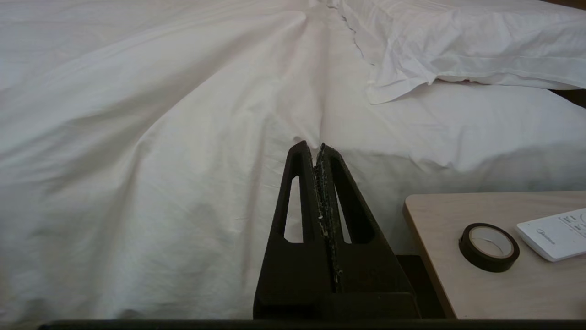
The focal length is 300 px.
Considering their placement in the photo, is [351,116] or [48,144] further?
[351,116]

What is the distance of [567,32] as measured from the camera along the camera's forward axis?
18.82 inches

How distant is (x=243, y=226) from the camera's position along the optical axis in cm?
35.0

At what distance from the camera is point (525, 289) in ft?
0.98

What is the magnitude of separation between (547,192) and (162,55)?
0.57 metres

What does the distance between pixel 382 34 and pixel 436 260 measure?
45.0 cm

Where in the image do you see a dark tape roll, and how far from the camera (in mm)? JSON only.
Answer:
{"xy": [489, 247], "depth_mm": 326}

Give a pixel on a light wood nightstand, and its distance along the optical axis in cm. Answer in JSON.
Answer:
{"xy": [458, 275], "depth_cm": 31.2}

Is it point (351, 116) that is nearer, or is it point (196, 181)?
point (196, 181)

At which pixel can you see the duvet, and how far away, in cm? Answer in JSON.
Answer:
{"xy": [138, 137], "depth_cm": 36.3}

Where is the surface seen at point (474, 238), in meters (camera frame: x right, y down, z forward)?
(0.205, 0.081, 0.335)

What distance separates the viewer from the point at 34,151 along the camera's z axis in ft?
1.11

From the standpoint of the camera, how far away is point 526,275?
311mm

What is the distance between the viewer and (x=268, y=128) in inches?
13.91

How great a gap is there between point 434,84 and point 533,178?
20.8cm

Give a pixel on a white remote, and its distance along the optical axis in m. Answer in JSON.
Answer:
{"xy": [554, 233], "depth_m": 0.338}

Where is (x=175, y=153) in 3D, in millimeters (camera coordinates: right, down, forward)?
(-141, -16, 354)

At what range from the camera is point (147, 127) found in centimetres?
36.7

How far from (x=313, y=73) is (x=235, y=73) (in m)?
0.11

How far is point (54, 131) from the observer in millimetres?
344

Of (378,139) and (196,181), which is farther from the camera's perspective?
(378,139)
